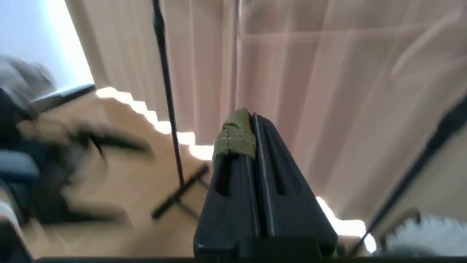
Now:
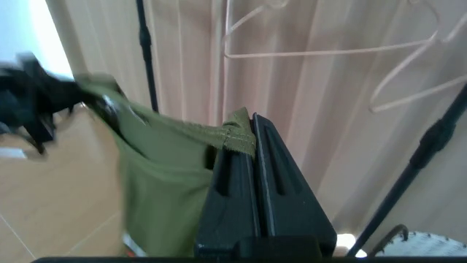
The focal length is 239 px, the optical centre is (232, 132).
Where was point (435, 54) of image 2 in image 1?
[457, 33]
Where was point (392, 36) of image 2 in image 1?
[412, 16]
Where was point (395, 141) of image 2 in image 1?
[411, 126]
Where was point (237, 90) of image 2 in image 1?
[249, 76]
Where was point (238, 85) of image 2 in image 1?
[250, 71]
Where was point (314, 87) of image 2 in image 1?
[327, 71]
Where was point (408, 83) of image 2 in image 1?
[427, 65]
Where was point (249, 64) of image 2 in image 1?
[262, 49]
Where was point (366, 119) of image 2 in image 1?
[381, 103]
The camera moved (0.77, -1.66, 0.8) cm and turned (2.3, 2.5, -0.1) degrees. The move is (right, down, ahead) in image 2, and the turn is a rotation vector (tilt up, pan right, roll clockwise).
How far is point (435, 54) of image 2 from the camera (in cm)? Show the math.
Match in image 1: (457, 33)
Lens distortion: small
With the camera's turn undone = (457, 33) rotated by (-2.3, -2.5, 0.1) degrees = (435, 48)
Parallax in y = 48 − 54 = -6 px, too small to triangulate
Estimated depth ≈ 56.1 cm
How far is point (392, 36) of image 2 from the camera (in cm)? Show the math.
Match in image 1: (412, 16)
Lens distortion: small
With the camera's turn undone = (412, 16) rotated by (-2.3, -2.5, 0.1) degrees = (393, 31)
Parallax in y = 31 − 36 = -5 px, too small to triangulate
Estimated depth ≈ 57.9 cm
